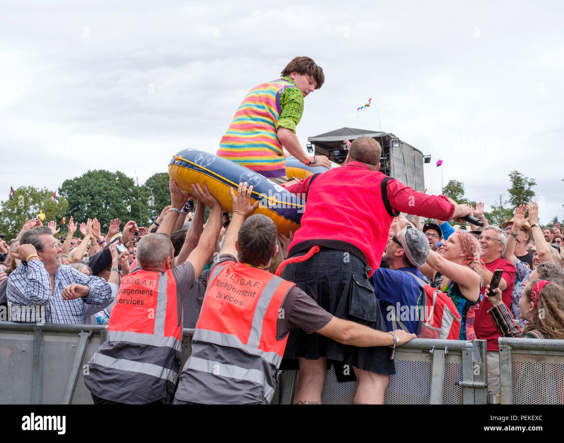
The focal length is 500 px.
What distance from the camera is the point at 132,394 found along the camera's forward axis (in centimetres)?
285

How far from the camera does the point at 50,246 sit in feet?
13.4

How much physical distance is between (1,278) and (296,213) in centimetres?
346

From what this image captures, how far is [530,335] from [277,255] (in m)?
1.88

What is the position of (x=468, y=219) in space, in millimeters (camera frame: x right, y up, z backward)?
(1151, 13, -3090)

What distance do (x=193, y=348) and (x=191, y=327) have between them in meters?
0.97

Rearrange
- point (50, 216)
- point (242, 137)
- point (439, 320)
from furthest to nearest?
1. point (50, 216)
2. point (242, 137)
3. point (439, 320)

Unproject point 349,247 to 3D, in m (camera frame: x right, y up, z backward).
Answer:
(0.40, -0.15, -2.96)

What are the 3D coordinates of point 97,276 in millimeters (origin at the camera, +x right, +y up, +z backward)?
(-1638, -493, -4449)

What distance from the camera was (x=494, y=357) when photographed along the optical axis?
10.7ft

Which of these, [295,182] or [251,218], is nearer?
[251,218]

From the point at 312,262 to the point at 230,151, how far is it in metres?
1.44

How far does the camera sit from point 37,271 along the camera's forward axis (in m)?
3.72

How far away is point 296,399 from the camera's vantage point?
115 inches

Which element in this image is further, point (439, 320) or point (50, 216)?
point (50, 216)

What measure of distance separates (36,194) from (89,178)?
16.2 metres

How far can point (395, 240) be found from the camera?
12.1 feet

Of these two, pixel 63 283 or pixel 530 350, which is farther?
pixel 63 283

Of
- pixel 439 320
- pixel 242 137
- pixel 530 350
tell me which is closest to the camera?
pixel 530 350

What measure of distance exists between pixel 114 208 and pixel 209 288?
53.2 meters

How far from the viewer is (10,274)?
3818 mm

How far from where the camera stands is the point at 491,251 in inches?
183

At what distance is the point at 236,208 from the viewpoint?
3.57 metres
